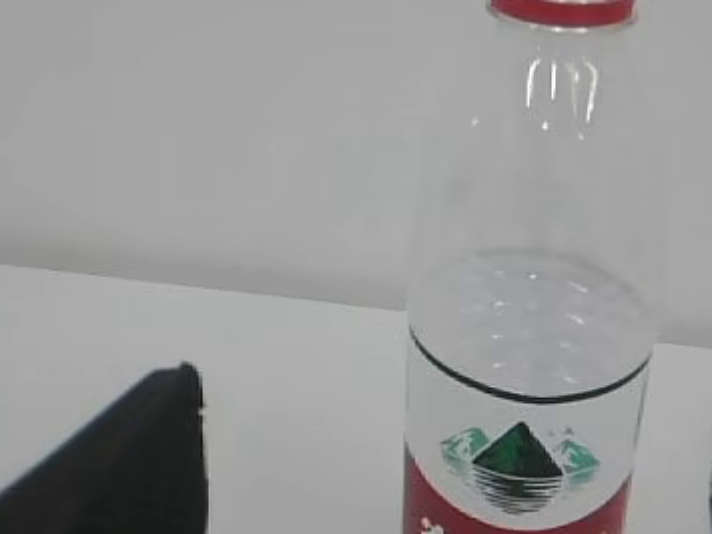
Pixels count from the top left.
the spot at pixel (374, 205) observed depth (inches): 19
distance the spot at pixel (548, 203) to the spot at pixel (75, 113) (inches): 13
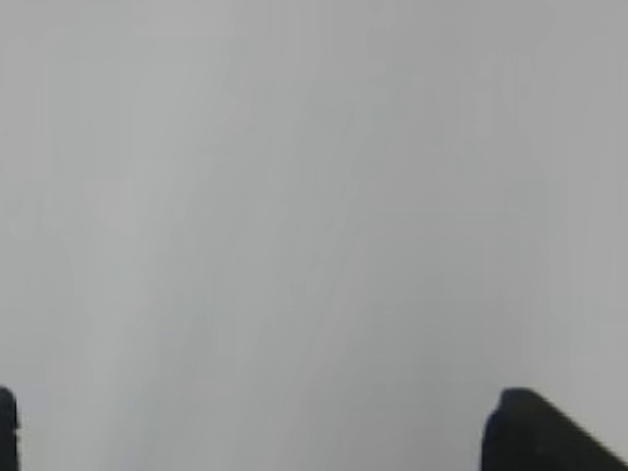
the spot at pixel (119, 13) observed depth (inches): 14
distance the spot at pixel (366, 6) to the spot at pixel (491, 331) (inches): 5
